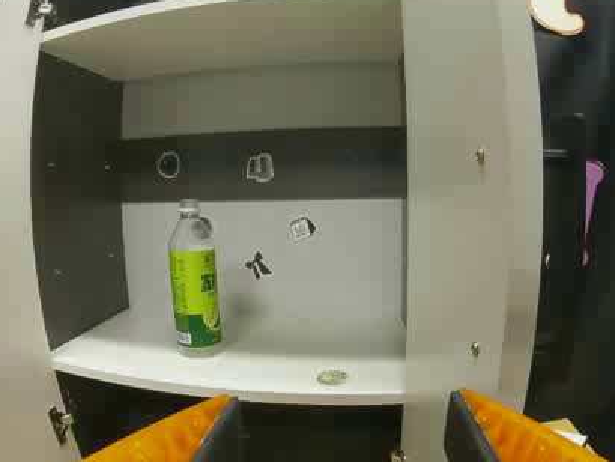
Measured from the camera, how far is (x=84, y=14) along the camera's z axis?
0.579m

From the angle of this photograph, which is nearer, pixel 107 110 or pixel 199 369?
pixel 199 369

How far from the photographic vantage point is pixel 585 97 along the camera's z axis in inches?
36.04

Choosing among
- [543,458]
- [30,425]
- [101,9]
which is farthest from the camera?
[101,9]

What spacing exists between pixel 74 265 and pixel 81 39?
36.0cm

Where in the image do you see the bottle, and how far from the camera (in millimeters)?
(193, 280), 535 millimeters

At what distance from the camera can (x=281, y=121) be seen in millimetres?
700

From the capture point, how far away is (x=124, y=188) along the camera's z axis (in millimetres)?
746

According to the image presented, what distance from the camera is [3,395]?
0.393m

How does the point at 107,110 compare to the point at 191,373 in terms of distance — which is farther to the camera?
the point at 107,110

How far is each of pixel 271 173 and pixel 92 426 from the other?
52.2 cm

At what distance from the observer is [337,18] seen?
488mm

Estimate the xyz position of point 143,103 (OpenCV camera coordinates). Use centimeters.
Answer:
(-28.9, -25.5, 73.1)

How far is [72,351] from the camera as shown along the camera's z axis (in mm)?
525

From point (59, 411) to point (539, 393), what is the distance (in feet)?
3.441

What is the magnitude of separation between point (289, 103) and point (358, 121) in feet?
0.375

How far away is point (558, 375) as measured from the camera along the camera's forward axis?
3.133 feet

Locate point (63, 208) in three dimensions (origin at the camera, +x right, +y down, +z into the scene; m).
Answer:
(-0.350, -0.039, 0.581)
